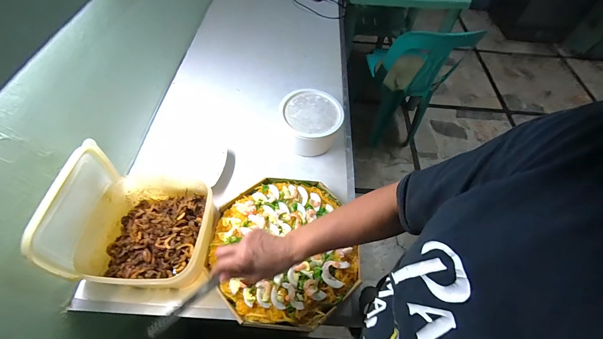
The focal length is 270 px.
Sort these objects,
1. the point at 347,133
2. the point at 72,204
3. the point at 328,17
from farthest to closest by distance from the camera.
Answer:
the point at 328,17 → the point at 347,133 → the point at 72,204

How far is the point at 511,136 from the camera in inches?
9.84

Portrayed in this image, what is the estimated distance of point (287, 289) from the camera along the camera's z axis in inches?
20.00

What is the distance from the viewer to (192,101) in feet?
2.786

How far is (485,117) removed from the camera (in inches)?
69.76

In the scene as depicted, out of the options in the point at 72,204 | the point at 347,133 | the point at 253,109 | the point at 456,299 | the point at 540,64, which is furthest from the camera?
the point at 540,64

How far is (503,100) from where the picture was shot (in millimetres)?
2002

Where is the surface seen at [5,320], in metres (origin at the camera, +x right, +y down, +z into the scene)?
(-0.446, 0.228, 0.410)

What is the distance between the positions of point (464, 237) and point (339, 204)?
15.44 inches

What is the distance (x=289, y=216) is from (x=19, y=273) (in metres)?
0.447

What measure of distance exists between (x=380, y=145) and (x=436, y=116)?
455 millimetres

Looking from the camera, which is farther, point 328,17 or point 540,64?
point 540,64

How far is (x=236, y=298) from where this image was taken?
1.659ft

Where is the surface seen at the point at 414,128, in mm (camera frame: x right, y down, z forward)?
(708, -255, 1703)

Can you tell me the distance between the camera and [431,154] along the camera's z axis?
162.5cm

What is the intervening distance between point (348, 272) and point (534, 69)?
7.922 ft

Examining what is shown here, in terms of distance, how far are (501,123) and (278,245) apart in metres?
1.897

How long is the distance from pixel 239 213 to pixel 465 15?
269.2cm

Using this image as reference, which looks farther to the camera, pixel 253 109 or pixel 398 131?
pixel 398 131

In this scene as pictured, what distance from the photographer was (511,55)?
6.888ft

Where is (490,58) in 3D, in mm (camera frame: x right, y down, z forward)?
(1426, -839, 2052)

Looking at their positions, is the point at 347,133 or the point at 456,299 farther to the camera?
the point at 347,133

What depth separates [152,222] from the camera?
586 millimetres
